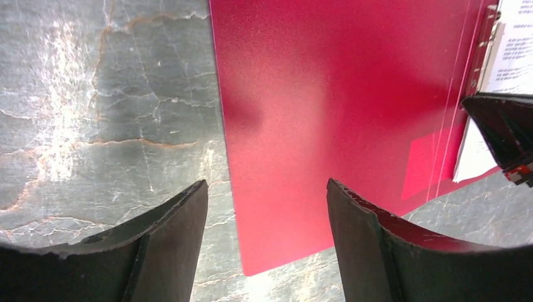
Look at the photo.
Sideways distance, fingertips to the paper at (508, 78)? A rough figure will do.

right by 0.26 m

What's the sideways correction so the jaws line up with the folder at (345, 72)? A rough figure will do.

right by 0.06 m

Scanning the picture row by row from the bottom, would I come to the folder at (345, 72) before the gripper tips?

no

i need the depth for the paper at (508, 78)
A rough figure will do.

~0.30 m

